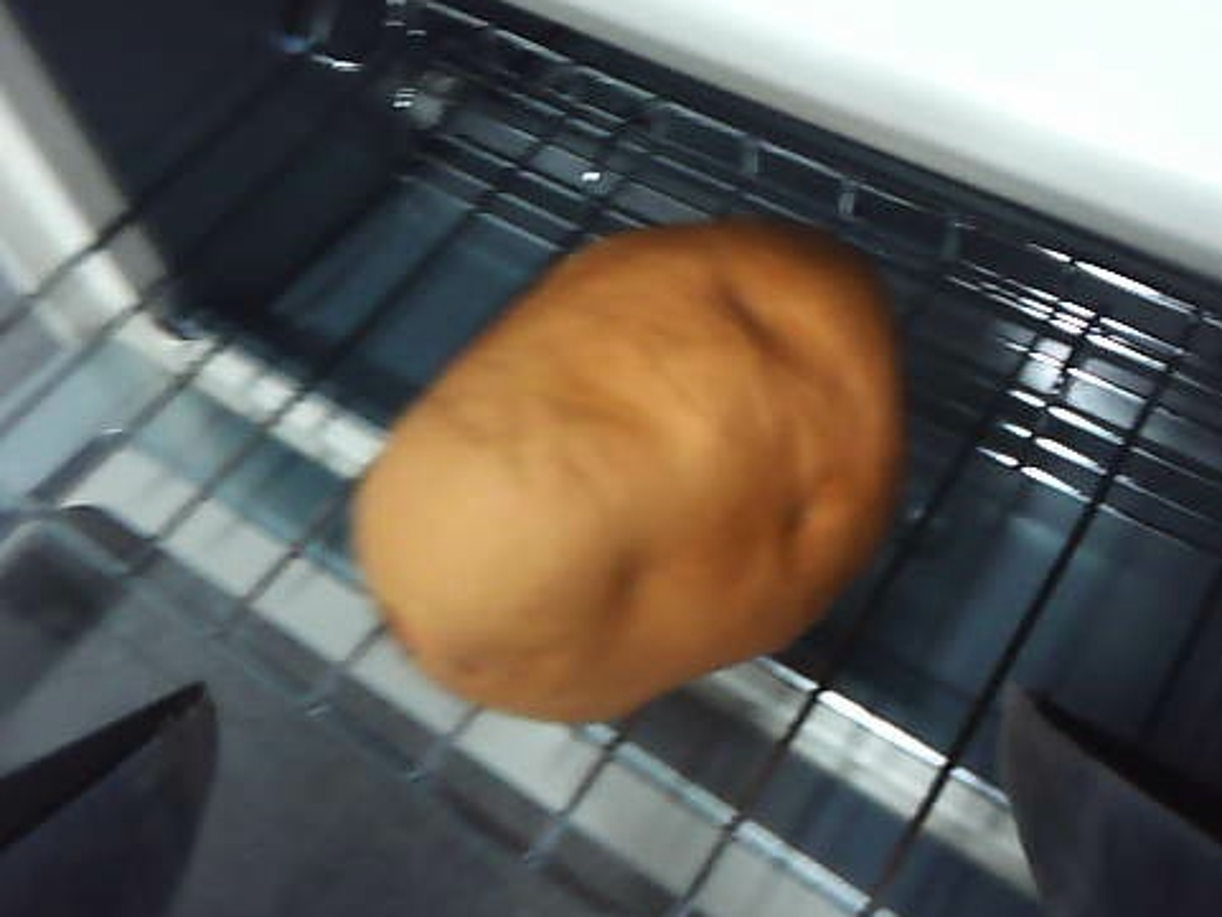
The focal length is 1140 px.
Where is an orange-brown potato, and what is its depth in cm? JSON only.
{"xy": [641, 483], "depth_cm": 14.3}
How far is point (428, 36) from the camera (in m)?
0.295
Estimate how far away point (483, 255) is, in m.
0.298
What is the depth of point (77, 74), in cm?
22.5
